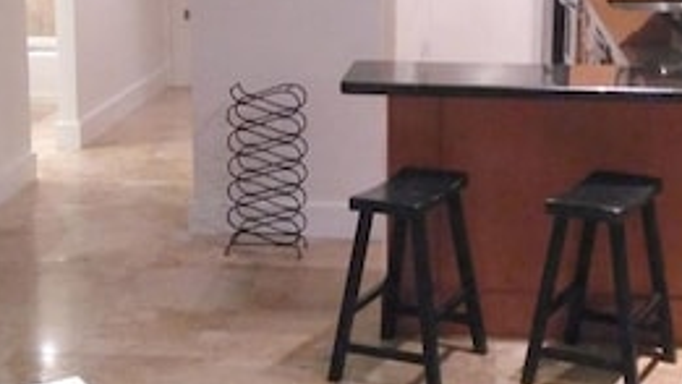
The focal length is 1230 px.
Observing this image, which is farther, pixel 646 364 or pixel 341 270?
pixel 341 270

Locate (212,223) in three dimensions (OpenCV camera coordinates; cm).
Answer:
(-54, 13, 522)

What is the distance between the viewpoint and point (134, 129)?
725 centimetres

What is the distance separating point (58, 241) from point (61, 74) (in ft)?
6.15

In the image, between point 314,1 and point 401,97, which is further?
point 314,1

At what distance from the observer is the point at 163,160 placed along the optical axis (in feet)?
21.3

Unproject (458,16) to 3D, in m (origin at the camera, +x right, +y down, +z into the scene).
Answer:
(0.76, -1.13, 7.90)

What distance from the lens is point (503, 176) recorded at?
396 centimetres

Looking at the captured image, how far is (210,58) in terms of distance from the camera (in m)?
5.02

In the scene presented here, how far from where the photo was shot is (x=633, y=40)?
5.01 meters

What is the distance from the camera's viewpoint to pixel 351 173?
201 inches

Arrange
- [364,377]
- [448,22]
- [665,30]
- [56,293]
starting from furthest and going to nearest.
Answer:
[448,22] > [665,30] > [56,293] > [364,377]

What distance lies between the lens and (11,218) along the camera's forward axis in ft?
17.9

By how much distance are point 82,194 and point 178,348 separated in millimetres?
2029

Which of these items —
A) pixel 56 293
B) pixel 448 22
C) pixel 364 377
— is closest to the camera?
pixel 364 377

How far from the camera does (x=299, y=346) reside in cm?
401

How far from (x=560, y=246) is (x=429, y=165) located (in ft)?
1.90

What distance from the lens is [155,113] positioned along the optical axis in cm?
769

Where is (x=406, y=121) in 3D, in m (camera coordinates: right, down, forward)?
(0.21, -0.23, 3.94)

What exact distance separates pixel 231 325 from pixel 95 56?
320cm

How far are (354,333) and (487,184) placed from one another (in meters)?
0.66

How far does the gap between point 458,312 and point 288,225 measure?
130 cm

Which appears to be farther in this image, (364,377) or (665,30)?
(665,30)
